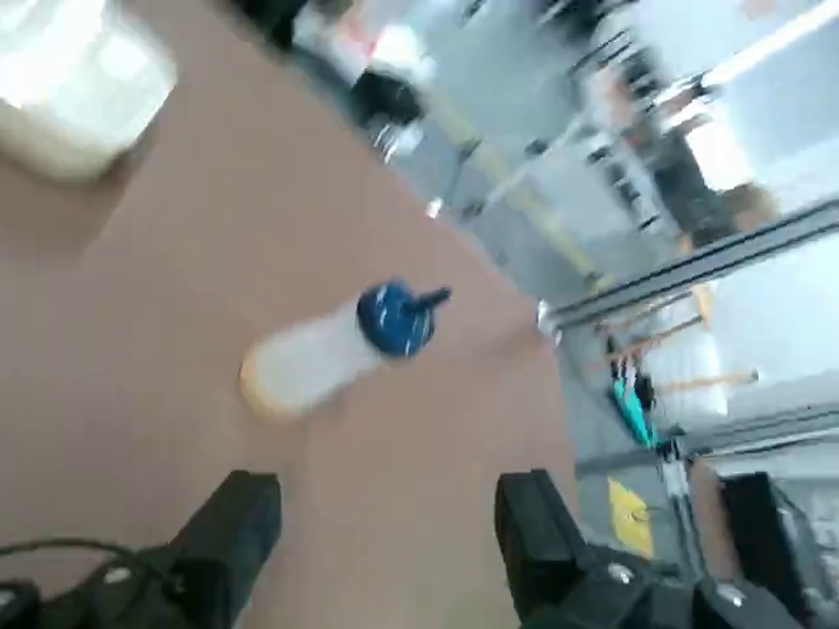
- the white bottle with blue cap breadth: 2.0 in
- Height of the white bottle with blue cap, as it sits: 6.6 in
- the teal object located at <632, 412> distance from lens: 122.8 in
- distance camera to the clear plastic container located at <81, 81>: 13.2 in
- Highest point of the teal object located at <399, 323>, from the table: 6.8 in
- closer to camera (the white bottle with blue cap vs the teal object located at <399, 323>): the teal object
